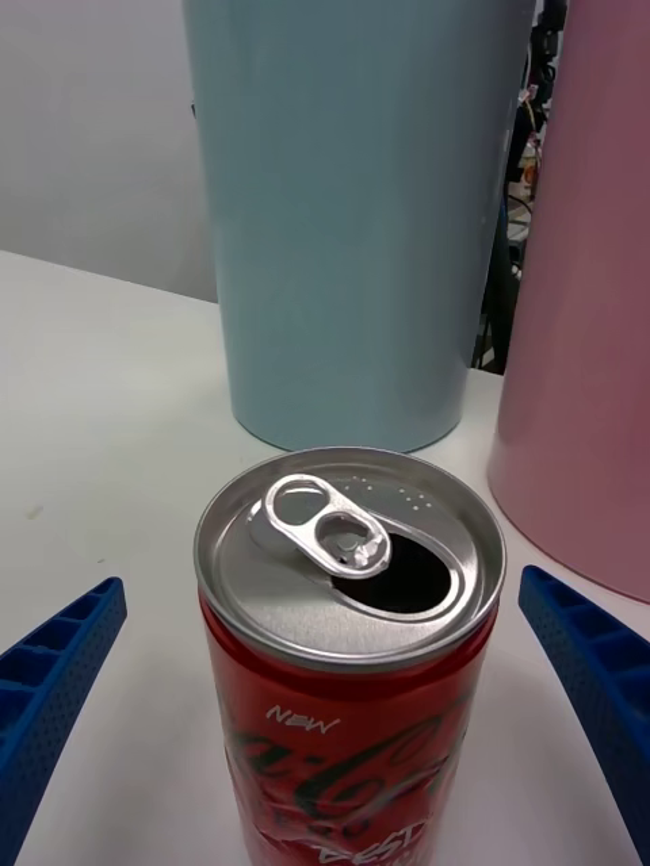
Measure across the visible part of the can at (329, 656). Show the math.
Physical size ≈ 4.2 cm
Edge pixels: (211, 656), (482, 656)
Size in the image = 482 - 211 = 271 px
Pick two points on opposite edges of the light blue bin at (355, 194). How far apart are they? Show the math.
Physical size ≈ 13.6 cm
Edge pixels: (211, 225), (494, 225)
Size in the image = 494 - 211 = 283 px
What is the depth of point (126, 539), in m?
0.237
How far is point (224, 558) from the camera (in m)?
0.087
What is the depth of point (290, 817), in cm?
9.6
